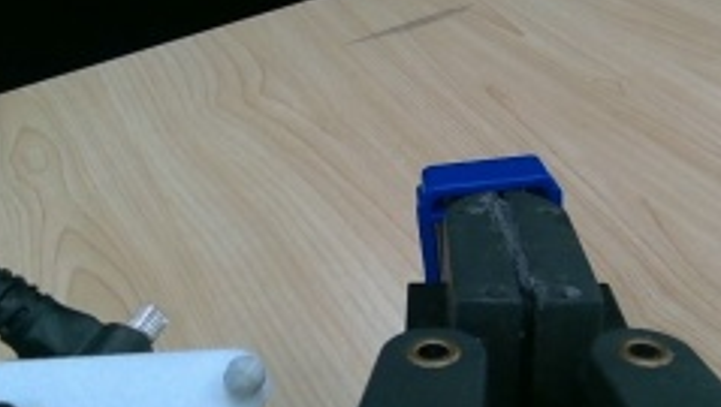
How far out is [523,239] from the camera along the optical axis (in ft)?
0.292

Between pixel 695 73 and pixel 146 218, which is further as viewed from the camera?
pixel 695 73

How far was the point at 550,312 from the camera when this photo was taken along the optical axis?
74 millimetres

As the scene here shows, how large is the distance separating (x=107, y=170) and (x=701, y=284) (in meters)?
0.282

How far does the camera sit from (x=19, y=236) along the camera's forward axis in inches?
12.42

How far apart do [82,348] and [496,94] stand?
295mm

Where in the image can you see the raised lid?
(490, 179)

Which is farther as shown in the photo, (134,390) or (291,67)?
(291,67)

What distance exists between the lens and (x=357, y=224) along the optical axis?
29.4cm

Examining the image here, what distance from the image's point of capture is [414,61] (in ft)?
1.287

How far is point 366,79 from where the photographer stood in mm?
382

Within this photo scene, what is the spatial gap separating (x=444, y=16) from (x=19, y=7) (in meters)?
0.371

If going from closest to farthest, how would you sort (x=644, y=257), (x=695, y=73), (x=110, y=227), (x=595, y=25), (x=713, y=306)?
(x=713, y=306)
(x=644, y=257)
(x=110, y=227)
(x=695, y=73)
(x=595, y=25)

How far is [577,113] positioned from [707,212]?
0.092m

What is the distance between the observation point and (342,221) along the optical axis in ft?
0.973

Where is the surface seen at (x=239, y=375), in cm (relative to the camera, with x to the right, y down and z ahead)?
(-1.4, 2.1, 8.3)

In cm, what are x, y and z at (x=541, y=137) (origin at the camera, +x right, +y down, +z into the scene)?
(9.3, -3.4, 32.6)

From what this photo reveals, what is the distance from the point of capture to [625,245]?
0.266 meters
